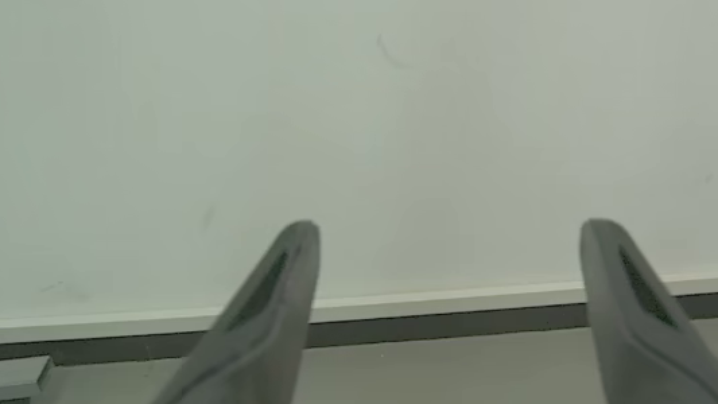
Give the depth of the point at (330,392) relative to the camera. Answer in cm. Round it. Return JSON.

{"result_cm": 76}

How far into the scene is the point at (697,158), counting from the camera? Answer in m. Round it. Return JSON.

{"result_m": 0.69}

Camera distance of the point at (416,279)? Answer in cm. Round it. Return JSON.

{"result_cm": 76}

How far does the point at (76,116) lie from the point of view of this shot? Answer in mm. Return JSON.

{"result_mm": 643}

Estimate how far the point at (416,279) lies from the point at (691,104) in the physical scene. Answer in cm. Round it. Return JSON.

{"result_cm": 36}

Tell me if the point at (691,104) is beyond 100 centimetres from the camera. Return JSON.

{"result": false}

